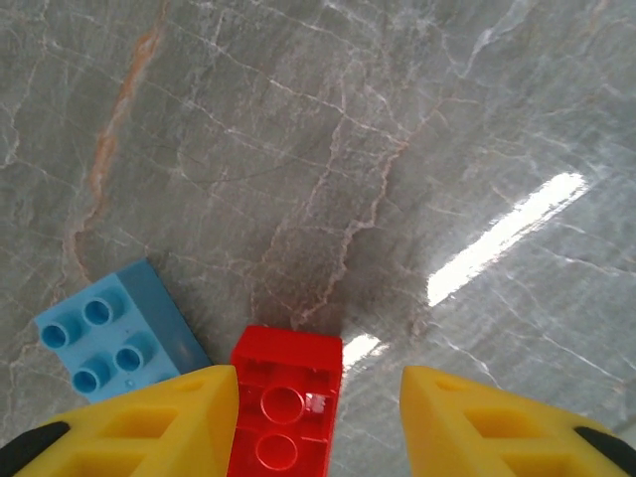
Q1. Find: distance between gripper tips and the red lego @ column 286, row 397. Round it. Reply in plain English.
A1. 1 inch.

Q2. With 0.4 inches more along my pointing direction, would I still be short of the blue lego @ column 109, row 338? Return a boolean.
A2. true

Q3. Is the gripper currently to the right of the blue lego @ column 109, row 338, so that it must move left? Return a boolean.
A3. true

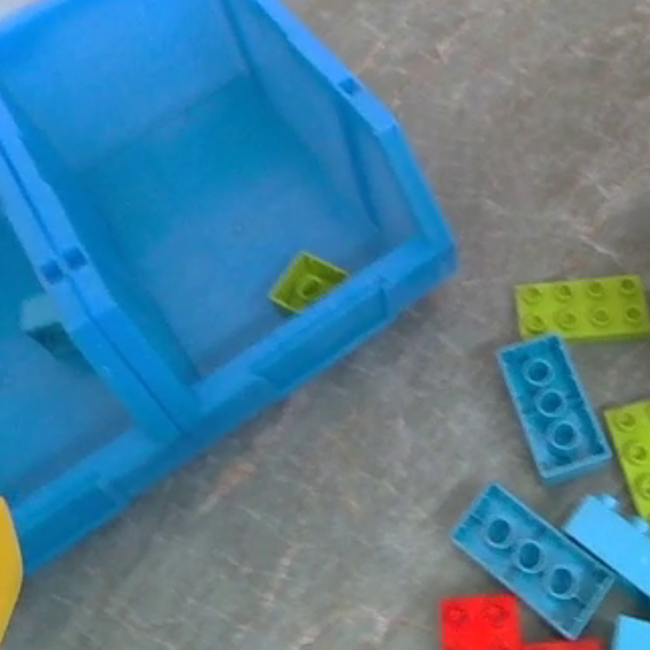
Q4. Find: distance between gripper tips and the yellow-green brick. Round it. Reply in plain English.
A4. 13 inches.

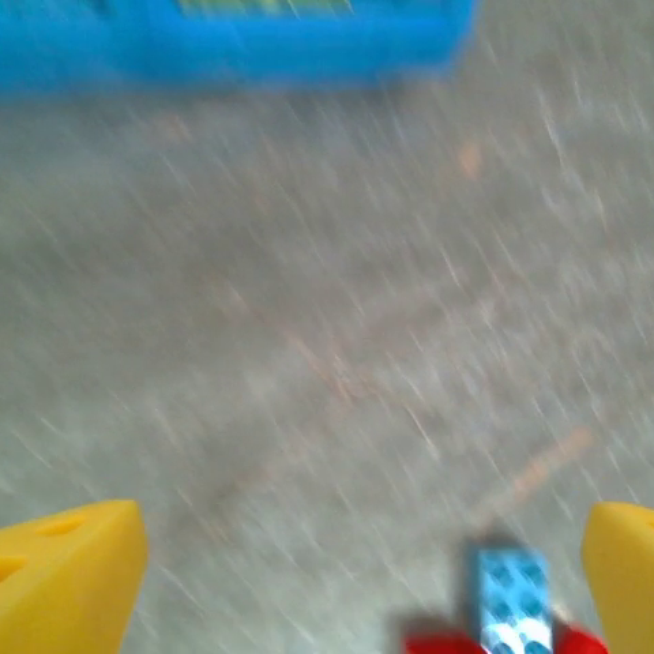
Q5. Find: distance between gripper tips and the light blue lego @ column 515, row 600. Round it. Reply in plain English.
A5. 7 inches.

